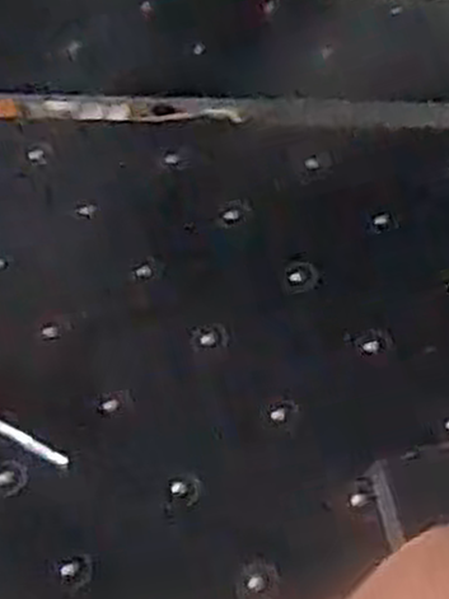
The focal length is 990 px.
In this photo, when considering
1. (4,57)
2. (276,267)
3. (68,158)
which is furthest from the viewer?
(4,57)

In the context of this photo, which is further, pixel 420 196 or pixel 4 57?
pixel 4 57

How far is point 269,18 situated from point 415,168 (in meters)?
0.191

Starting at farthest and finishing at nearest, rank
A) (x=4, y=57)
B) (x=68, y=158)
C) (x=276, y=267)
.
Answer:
(x=4, y=57) > (x=68, y=158) > (x=276, y=267)

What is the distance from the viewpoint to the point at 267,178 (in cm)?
69.2

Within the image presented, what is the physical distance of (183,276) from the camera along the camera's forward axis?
653mm

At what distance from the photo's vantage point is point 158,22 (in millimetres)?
788

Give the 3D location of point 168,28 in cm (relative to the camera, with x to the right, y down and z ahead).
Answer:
(-4.3, -21.4, 78.7)

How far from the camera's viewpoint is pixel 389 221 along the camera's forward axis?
645 millimetres

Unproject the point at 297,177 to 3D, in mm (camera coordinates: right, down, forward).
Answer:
(51, -85, 688)

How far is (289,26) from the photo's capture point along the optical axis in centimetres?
76.6

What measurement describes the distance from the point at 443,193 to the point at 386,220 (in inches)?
1.75

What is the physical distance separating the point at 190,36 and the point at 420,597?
0.502 meters

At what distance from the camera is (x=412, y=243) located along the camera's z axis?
0.630 meters

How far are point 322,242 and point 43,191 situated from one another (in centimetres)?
20.7

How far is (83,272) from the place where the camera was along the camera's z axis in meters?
0.668

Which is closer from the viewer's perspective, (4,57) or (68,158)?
(68,158)

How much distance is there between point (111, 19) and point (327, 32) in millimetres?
172

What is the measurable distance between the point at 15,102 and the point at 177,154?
15.5cm

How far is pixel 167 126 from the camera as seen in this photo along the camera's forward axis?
2.435ft

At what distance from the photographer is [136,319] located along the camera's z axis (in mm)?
641

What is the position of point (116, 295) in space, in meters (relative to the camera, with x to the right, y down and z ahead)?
(-0.070, -0.002, 0.651)
